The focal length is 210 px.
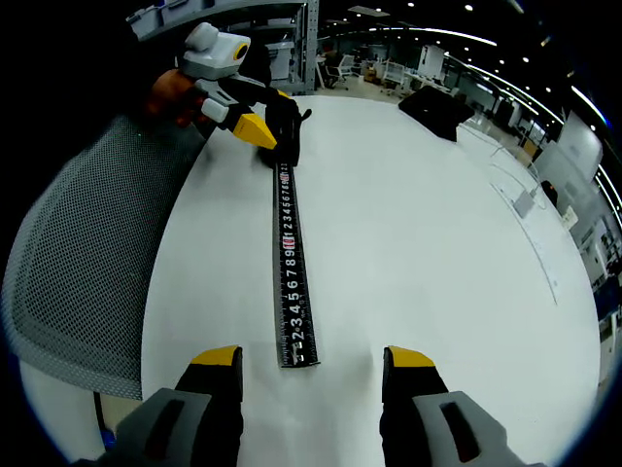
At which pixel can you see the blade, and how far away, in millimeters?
[290,264], 166 millimeters

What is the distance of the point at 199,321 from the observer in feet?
0.476

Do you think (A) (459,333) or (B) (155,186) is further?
(B) (155,186)

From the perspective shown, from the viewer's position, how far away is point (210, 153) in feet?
0.950

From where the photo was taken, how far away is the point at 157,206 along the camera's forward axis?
22.1 centimetres

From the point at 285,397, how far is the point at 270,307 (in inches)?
2.83

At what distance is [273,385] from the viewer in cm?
12.3

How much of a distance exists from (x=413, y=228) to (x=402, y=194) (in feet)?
0.182

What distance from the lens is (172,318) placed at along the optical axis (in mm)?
143

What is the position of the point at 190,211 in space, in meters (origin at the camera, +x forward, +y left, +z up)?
(0.213, 0.145, 0.043)

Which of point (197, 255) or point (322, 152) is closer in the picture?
point (197, 255)

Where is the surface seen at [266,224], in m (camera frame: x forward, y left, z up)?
(0.203, 0.046, 0.023)

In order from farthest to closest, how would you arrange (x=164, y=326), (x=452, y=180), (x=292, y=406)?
(x=452, y=180) > (x=164, y=326) > (x=292, y=406)

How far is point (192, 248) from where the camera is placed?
184 mm

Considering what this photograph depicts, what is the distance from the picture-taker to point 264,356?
13.5 centimetres

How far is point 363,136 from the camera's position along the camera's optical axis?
1.062 ft

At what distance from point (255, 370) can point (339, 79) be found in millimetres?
4462

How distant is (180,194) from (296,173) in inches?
6.40
